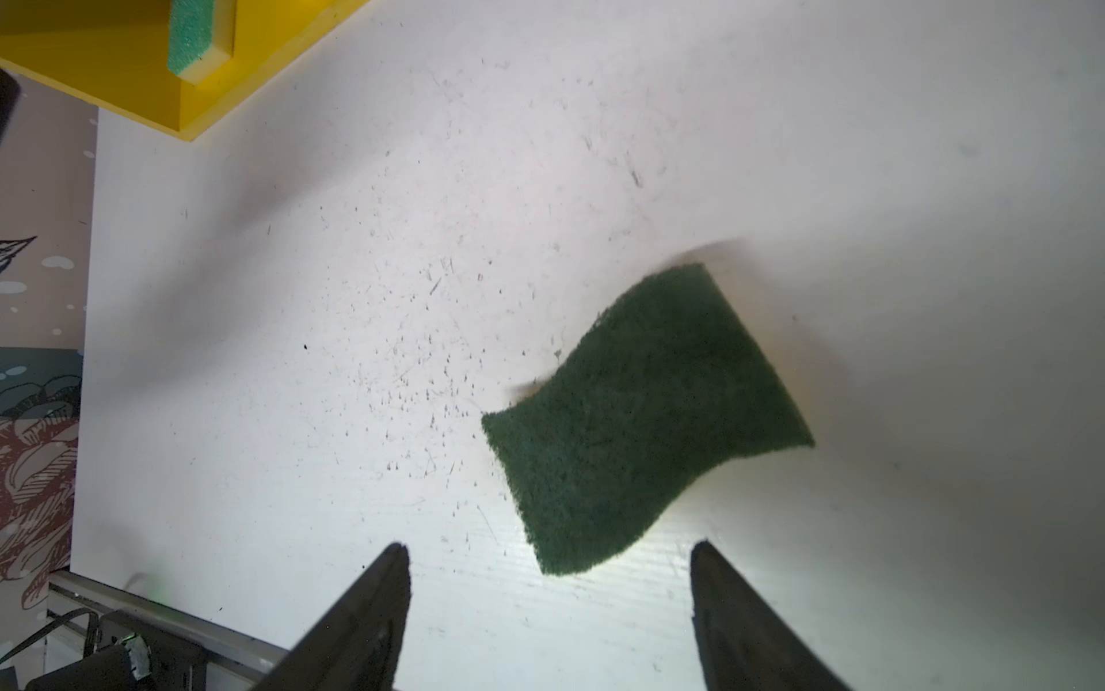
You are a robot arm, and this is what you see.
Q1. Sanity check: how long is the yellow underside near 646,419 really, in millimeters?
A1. roughly 109 mm

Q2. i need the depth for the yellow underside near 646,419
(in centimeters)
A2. roughly 13.8 cm

